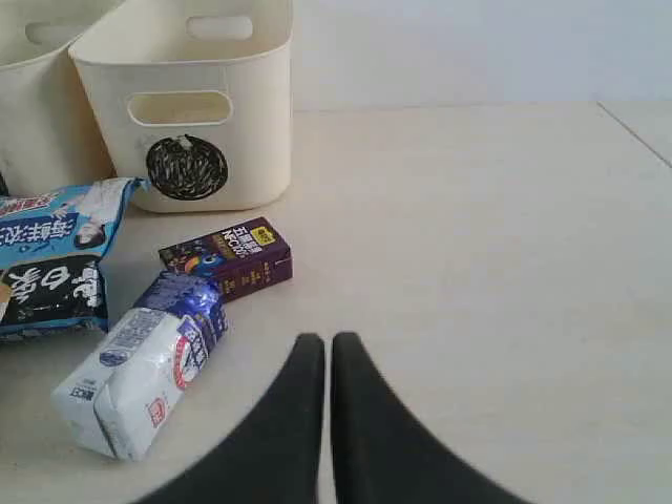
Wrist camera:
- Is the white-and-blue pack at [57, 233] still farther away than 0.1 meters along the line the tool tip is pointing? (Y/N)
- Y
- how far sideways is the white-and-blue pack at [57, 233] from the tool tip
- left 195 millimeters
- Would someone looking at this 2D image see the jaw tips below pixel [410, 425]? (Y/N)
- N
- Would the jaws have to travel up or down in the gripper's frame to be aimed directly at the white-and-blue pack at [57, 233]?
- down
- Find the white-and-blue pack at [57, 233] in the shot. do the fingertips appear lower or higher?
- lower
